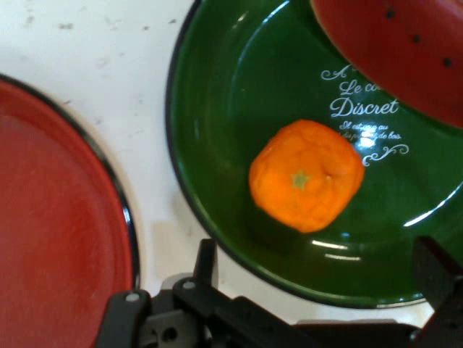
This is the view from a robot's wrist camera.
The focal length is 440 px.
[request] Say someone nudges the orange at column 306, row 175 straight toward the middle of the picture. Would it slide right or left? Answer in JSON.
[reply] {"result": "left"}
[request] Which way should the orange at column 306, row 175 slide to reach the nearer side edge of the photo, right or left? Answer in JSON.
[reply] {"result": "right"}
